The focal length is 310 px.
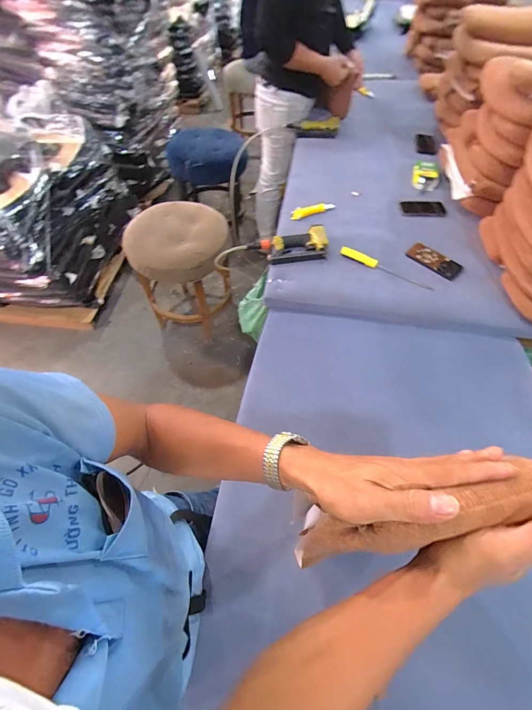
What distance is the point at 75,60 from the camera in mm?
1998

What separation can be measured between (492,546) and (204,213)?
5.085 ft

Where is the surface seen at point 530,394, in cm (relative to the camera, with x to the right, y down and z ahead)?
(65.0, 9.8, 77.2)

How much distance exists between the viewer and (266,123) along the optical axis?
5.270 ft

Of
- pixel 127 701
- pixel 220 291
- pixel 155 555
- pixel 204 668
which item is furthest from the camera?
pixel 220 291

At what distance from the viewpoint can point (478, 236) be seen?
1051 millimetres

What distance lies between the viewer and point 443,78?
1417mm

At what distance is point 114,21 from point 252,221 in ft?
4.673

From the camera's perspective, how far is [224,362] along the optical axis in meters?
1.771

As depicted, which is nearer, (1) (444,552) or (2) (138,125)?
(1) (444,552)

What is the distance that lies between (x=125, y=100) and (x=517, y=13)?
2156 mm

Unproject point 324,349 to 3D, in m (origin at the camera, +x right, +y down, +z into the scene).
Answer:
(0.166, -0.016, 0.894)

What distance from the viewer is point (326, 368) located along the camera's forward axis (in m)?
0.880

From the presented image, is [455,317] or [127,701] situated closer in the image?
[127,701]

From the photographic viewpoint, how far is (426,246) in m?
1.022

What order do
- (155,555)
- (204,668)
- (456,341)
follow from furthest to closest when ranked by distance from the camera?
(456,341), (204,668), (155,555)

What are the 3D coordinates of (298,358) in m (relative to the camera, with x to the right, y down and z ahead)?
(0.093, 0.010, 0.900)

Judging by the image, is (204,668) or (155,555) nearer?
(155,555)

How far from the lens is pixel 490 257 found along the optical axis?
39.23 inches

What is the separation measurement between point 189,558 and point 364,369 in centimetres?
59.5

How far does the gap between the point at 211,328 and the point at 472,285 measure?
1280mm

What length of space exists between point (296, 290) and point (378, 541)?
0.763 metres

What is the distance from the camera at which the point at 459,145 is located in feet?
3.829
